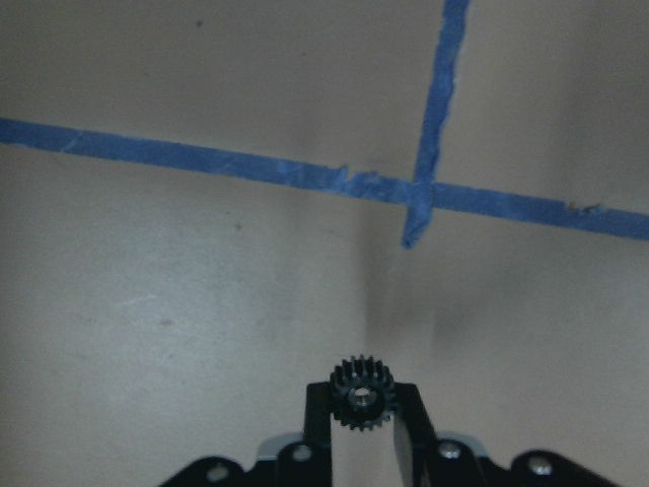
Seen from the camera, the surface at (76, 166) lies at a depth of 7.4 inches.
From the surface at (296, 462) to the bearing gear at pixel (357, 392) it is 2.0 inches.
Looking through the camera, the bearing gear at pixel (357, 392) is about 6.2 inches away.
